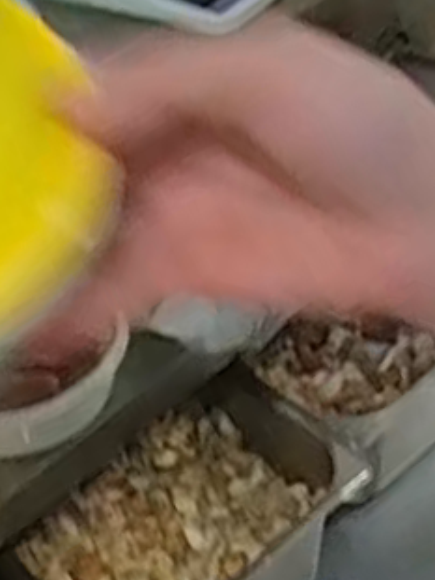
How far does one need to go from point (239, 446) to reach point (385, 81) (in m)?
0.663

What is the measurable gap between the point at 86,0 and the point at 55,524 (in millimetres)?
406

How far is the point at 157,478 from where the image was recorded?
0.934m

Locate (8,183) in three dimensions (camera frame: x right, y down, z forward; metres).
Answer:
(-0.055, -0.027, 0.295)

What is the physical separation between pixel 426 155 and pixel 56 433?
512 millimetres

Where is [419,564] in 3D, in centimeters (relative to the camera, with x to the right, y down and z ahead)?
(19.3, 26.2, 101.3)

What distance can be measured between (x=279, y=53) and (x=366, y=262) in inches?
2.50

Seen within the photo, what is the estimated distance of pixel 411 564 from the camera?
39.99 inches

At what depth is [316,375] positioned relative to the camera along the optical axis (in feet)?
3.461

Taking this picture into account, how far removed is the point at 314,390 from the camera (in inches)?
41.73

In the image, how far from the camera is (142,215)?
0.354m

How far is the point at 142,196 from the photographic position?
353 mm

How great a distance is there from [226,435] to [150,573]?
0.146 m

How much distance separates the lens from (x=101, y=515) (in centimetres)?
89.6

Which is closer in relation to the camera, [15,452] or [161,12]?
[161,12]

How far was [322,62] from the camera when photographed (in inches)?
12.15

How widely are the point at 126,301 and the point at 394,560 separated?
0.762 m

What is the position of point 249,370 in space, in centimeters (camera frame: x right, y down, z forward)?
(2.7, 6.8, 91.8)

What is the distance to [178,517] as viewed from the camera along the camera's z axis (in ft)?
3.023
